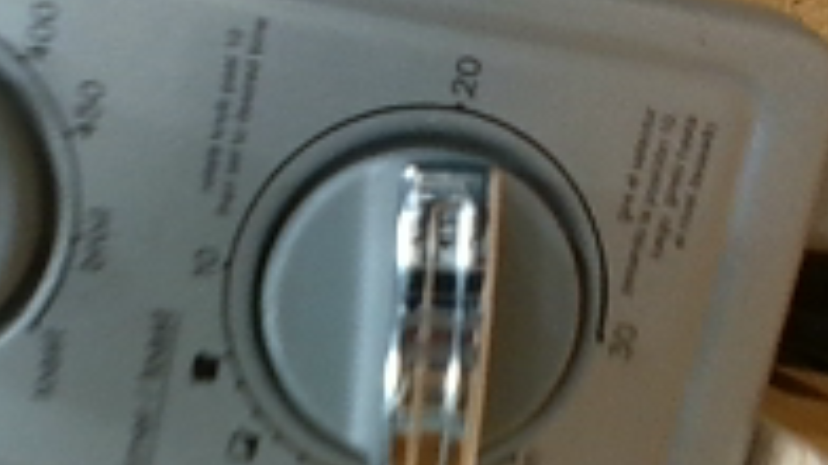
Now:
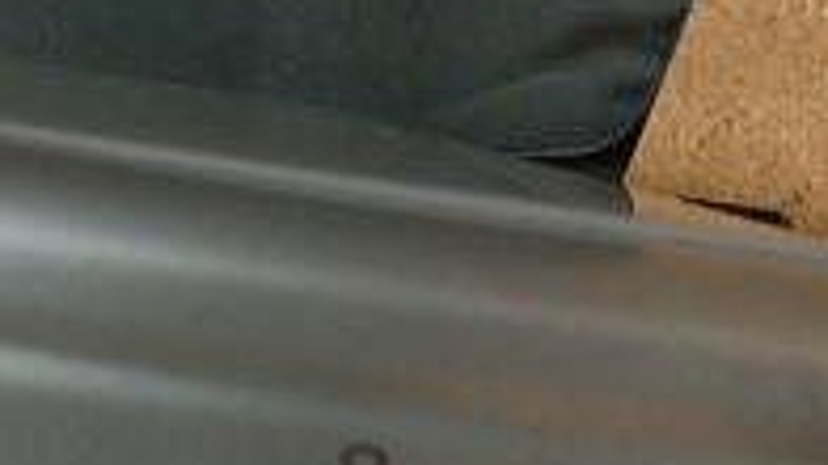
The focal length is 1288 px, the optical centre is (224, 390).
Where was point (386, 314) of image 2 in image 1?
out of view
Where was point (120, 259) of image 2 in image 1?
out of view
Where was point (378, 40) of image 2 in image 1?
out of view
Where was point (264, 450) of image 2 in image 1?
[415, 59]
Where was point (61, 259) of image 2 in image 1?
out of view
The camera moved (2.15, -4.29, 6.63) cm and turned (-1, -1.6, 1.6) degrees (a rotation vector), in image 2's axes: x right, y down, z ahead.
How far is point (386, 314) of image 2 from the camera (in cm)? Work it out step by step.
Same point in image 1: out of view, so can't triangulate
Estimated depth ~ 7.4 cm
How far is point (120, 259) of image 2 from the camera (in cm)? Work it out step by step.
Same point in image 1: out of view, so can't triangulate
Estimated depth ~ 7.3 cm
